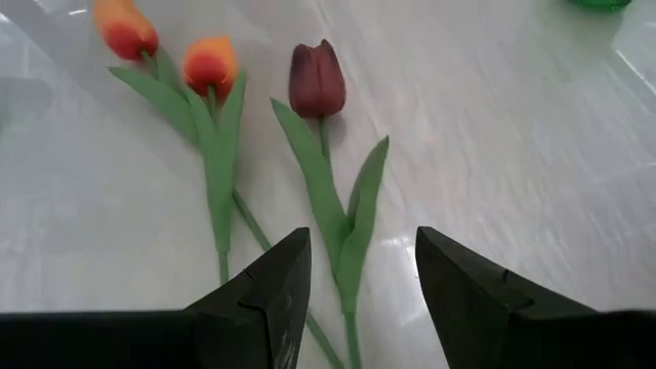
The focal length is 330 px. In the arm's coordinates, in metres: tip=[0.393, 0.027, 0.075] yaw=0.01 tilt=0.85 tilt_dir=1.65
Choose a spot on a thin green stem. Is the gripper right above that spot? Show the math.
Thin green stem: pixel (350, 316)
Spot straight below the gripper: (364, 287)
Error right in the picture ~ -0.009 m
Error up in the picture ~ -0.015 m
Picture right, in the arm's axes = (cos(yaw), sin(yaw)) = (cos(0.01), sin(0.01)) = (1.000, 0.010)
Picture up, in the arm's axes = (-sin(yaw), cos(yaw)) = (-0.010, 1.000)
Move = error right * picture right + error up * picture up = -0.009 * (1.000, 0.010) + (-0.015) * (-0.010, 1.000) = (-0.009, -0.015) m
New position = tip + move = (0.393, 0.027) + (-0.009, -0.015) = (0.384, 0.012) m
Length of the move = sqrt((-0.009)**2 + (-0.015)**2) = 0.017 m
Lined up (within 0.02 m)? 0.017 < 0.02, so yes
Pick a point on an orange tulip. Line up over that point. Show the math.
Orange tulip: pixel (126, 30)
Spot straight below the gripper: (364, 287)
Error right in the picture ~ -0.159 m
Error up in the picture ~ 0.169 m
Picture right, in the arm's axes = (cos(yaw), sin(yaw)) = (cos(0.01), sin(0.01)) = (1.000, 0.010)
Picture up, in the arm's axes = (-sin(yaw), cos(yaw)) = (-0.010, 1.000)
Move = error right * picture right + error up * picture up = -0.159 * (1.000, 0.010) + 0.169 * (-0.010, 1.000) = (-0.161, 0.167) m
New position = tip + move = (0.393, 0.027) + (-0.161, 0.167) = (0.232, 0.194) m
Length of the move = sqrt((-0.161)**2 + 0.167**2) = 0.232 m
Lined up before the move (within 0.02 m)? 0.232 >= 0.02, so no
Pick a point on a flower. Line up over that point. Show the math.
Flower: pixel (318, 88)
Spot straight below the gripper: (364, 287)
Error right in the picture ~ -0.023 m
Error up in the picture ~ 0.107 m
Picture right, in the arm's axes = (cos(yaw), sin(yaw)) = (cos(0.01), sin(0.01)) = (1.000, 0.010)
Picture up, in the arm's axes = (-sin(yaw), cos(yaw)) = (-0.010, 1.000)
Move = error right * picture right + error up * picture up = -0.023 * (1.000, 0.010) + 0.107 * (-0.010, 1.000) = (-0.024, 0.107) m
New position = tip + move = (0.393, 0.027) + (-0.024, 0.107) = (0.369, 0.134) m
Length of the move = sqrt((-0.024)**2 + 0.107**2) = 0.110 m
Lined up before the move (within 0.02 m)? 0.110 >= 0.02, so no
